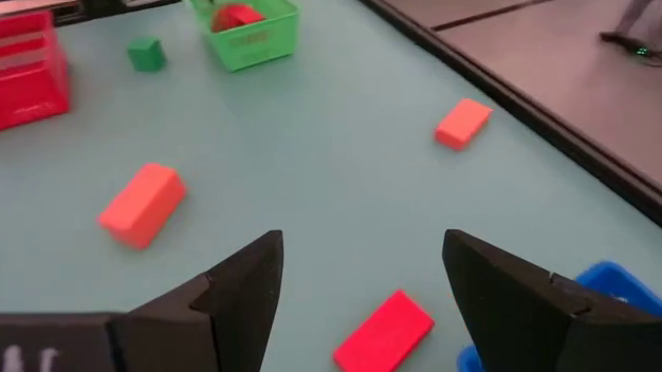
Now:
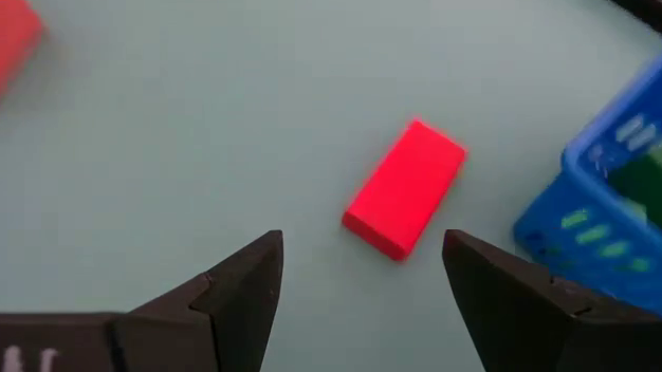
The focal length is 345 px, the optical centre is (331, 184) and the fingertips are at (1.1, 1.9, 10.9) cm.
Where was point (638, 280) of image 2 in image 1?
out of view
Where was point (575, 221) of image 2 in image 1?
out of view
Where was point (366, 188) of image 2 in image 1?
[353, 336]
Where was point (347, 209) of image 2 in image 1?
[334, 352]
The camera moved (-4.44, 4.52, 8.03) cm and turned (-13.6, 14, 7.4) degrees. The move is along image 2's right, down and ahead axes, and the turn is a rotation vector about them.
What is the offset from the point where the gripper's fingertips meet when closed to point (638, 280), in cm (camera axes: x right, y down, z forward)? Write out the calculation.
In image 1: out of view, so can't triangulate
Estimated depth ~ 10.5 cm
Right of the camera ~ 9.5 cm
Down from the camera ~ 3.0 cm
Offset = (right, down, depth) - fingertips = (9.5, 3.0, 10.5) - (1.1, 1.9, 10.9) = (8.4, 1.1, -0.4) cm
If I closed now, would that point be between the fingertips? no
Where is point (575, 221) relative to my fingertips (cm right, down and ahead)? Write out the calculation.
In image 1: out of view, so can't triangulate
Estimated depth ~ 11.3 cm
Right of the camera = (x - centre x) * depth / focal length = (575 - 331) * 11.3 / 345 = 8.0 cm
Down from the camera = (y - centre y) * depth / focal length = (221 - 184) * 11.3 / 345 = 1.2 cm
Offset = (right, down, depth) - fingertips = (8.0, 1.2, 11.3) - (1.1, 1.9, 10.9) = (6.9, -0.7, 0.4) cm
If I closed now, would that point be between the fingertips? no
